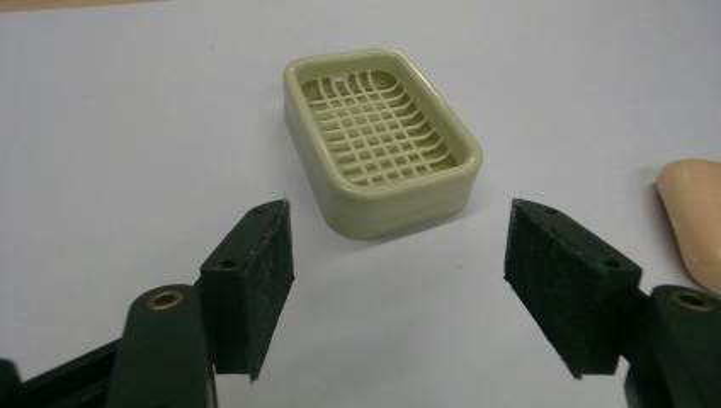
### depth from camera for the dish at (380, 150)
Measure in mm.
211

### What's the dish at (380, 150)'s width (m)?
0.089

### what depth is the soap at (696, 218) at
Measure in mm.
189

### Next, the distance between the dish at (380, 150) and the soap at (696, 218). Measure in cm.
16.8

